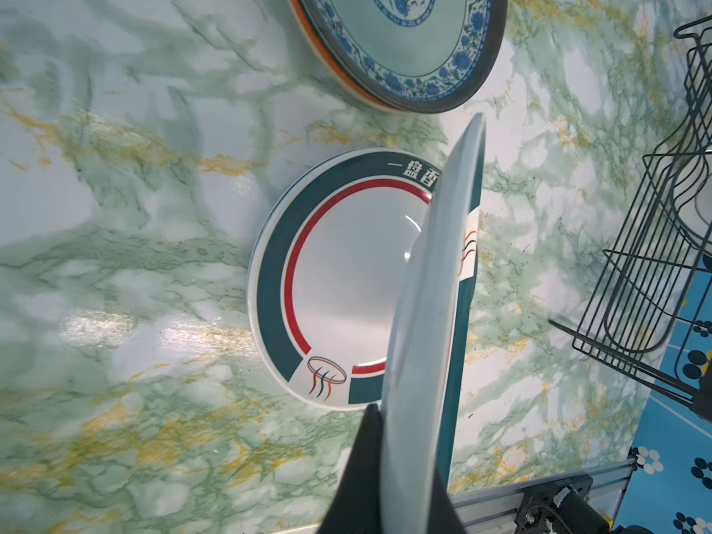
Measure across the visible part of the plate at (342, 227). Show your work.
Real size: about 16.0 cm
Opposite edges: (297, 397), (362, 149)
Size in pixels = sqrt((362 - 297)^2 + (397 - 149)^2) = 256 px
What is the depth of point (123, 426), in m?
0.175
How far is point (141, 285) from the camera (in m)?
0.166
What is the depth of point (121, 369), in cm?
16.9
